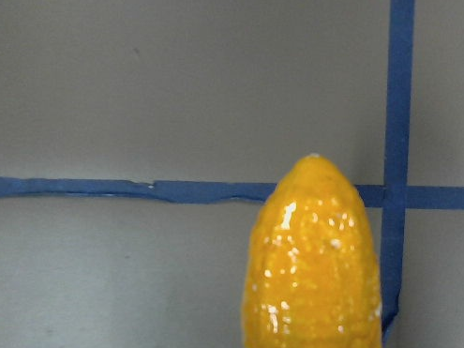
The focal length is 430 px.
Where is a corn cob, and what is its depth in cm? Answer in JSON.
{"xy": [310, 310], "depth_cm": 12.1}
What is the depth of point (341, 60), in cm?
17.0
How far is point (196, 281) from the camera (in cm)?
18.6
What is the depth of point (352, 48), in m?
0.169
